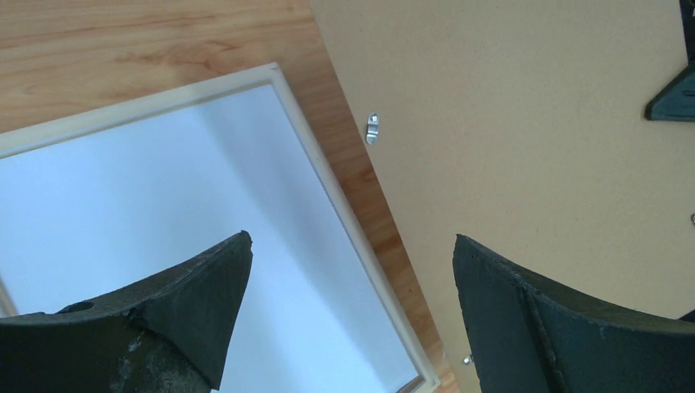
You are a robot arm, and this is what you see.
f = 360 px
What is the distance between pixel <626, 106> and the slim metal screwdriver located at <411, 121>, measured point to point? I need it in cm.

Not in the image

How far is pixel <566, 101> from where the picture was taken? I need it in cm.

30.2

